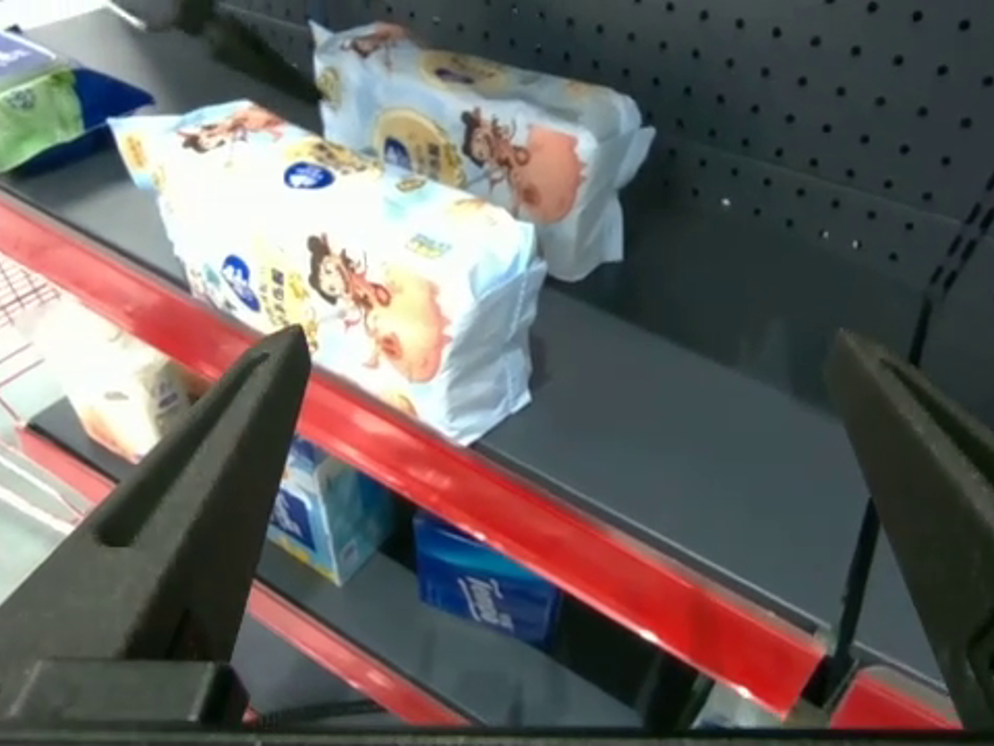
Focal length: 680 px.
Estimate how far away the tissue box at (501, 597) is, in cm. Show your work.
Real span ≈ 14.9 cm
Endpoints: (417, 552), (554, 625)
Span in the image = sqrt((554 - 417)^2 + (625 - 552)^2) = 155 px
Distance = focal length * real span / span in the image = 680 * 14.9 / 155 = 65.4 cm
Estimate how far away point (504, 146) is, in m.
0.40
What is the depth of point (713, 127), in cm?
48.6
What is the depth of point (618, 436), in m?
0.36
